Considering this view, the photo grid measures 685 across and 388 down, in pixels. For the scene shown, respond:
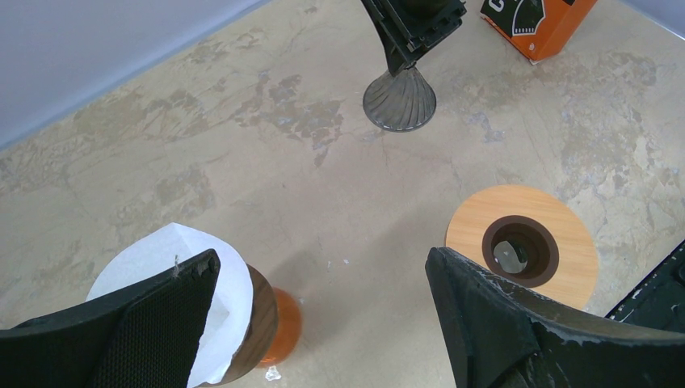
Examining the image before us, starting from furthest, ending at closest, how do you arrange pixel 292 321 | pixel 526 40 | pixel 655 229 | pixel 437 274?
pixel 526 40, pixel 655 229, pixel 292 321, pixel 437 274

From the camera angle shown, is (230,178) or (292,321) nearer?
(292,321)

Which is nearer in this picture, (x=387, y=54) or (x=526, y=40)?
(x=387, y=54)

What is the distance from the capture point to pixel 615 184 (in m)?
0.450

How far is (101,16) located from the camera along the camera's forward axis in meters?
0.522

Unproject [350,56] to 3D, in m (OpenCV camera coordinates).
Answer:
(0.005, -0.229, 0.567)

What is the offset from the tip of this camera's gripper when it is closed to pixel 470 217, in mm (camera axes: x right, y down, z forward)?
(113, -8, 150)

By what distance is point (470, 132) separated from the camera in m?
0.496

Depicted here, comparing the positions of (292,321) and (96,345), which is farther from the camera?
(292,321)

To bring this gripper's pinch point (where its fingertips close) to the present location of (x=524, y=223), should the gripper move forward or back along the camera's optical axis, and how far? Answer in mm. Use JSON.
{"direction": "forward", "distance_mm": 143}

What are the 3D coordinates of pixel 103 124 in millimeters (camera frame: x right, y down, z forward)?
(-388, -115, 546)

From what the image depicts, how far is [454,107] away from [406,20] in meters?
0.195

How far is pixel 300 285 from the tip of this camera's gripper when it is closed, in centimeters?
29.5

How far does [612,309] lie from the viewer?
1.299 feet

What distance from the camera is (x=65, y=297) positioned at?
1.442ft

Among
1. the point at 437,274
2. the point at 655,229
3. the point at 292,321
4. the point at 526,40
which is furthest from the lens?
the point at 526,40

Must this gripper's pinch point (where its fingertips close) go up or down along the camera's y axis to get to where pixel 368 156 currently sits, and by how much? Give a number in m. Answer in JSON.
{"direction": "up", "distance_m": 0.082}

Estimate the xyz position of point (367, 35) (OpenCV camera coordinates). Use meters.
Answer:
(0.034, -0.273, 0.583)

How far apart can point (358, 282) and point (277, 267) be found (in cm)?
10.3

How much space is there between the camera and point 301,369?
38.9 centimetres

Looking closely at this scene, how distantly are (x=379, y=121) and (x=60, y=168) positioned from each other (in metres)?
0.486

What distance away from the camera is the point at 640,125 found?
481 mm

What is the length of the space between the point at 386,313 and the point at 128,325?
0.352 meters

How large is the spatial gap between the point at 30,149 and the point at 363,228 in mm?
536

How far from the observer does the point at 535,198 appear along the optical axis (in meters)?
0.300

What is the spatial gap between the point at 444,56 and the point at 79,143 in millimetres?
590

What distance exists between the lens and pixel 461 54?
0.553m
